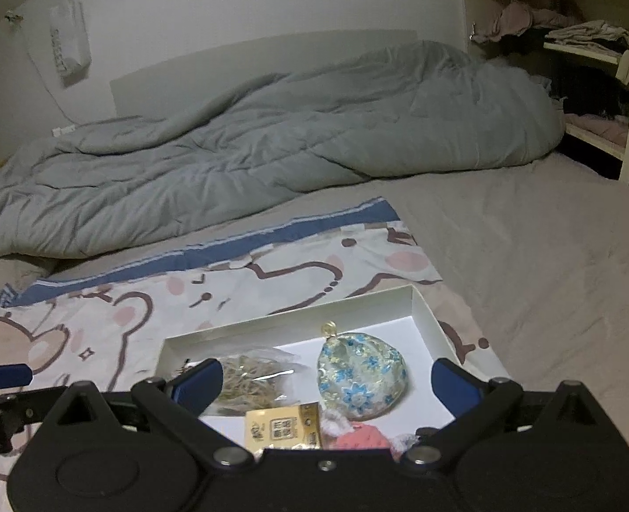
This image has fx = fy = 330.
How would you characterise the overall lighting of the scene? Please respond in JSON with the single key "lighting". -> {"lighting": "dim"}
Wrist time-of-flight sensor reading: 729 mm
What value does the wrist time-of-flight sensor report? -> 729 mm
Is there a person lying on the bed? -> No, there is not.
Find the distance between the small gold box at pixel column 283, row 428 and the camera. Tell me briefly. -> The depth is 271mm.
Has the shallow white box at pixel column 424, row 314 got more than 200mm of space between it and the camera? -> yes
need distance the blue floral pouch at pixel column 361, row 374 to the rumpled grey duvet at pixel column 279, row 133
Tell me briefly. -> Best guess: 616mm.
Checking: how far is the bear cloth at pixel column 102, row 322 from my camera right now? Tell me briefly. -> Close to 467mm.
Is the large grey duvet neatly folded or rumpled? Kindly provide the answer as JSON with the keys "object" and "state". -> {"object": "grey duvet", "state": "rumpled"}
